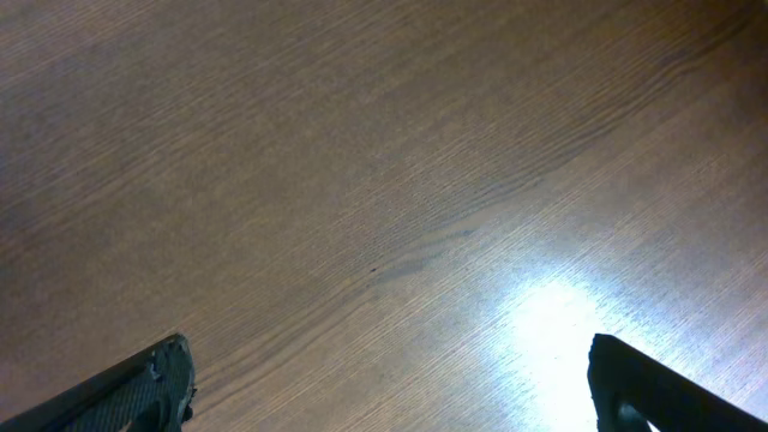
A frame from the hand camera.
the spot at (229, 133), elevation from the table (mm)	0
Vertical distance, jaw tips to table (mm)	213
